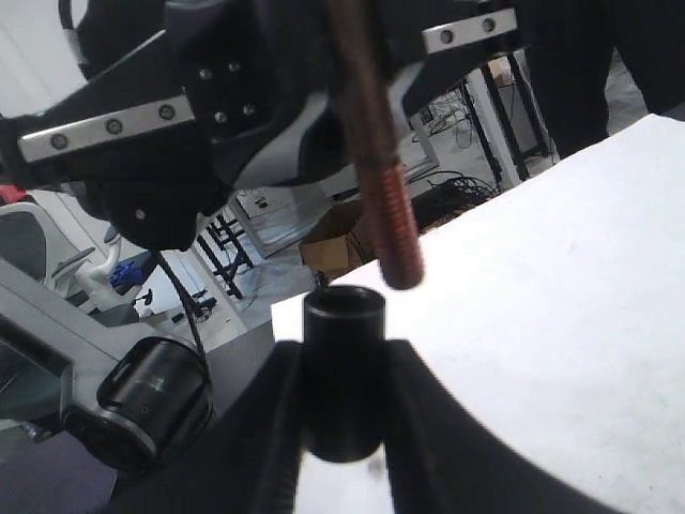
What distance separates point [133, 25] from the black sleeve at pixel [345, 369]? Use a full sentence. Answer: The distance from point [133, 25] to the black sleeve at pixel [345, 369] is 0.148 m.
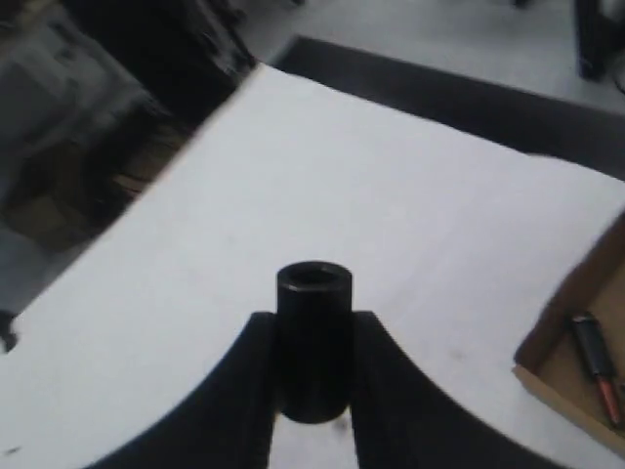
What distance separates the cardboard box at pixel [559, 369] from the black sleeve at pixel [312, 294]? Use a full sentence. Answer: The distance from the cardboard box at pixel [559, 369] to the black sleeve at pixel [312, 294] is 0.283 m.
